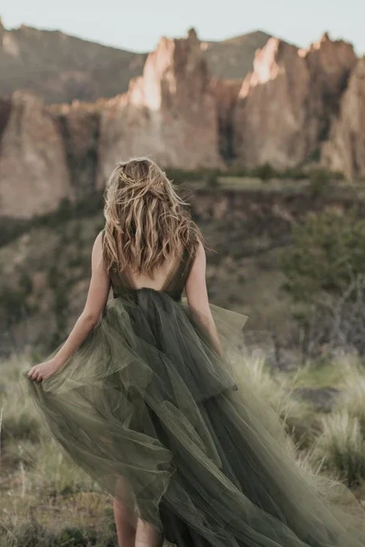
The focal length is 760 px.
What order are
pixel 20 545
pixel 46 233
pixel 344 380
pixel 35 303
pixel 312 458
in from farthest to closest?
pixel 46 233, pixel 35 303, pixel 344 380, pixel 312 458, pixel 20 545

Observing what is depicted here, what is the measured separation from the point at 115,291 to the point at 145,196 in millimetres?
468

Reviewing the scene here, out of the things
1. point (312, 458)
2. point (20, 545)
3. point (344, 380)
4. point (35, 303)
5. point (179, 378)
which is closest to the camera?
point (179, 378)

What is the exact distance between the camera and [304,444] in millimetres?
6168

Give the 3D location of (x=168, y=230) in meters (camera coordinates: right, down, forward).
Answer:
(-0.06, -0.20, 3.51)

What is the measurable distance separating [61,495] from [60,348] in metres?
2.06

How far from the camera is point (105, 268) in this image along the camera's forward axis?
11.7ft

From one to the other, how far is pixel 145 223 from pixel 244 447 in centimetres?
111

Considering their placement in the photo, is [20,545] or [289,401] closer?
[20,545]

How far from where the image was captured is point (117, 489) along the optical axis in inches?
127

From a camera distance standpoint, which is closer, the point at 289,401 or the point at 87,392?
the point at 87,392

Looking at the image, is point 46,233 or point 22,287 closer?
point 22,287

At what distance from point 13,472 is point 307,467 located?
8.11 feet

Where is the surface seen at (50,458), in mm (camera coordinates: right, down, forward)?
(-1017, 1427, 5822)

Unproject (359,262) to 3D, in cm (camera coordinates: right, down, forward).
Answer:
(356, -23, 1527)

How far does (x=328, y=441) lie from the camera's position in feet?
18.5

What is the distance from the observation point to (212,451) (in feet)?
10.5

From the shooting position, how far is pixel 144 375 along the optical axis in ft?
10.7

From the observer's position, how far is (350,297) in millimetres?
14023

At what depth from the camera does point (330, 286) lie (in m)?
16.0

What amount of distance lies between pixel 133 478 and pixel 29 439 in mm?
3878

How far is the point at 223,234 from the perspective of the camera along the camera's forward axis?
4559 cm

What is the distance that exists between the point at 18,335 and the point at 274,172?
33566 mm
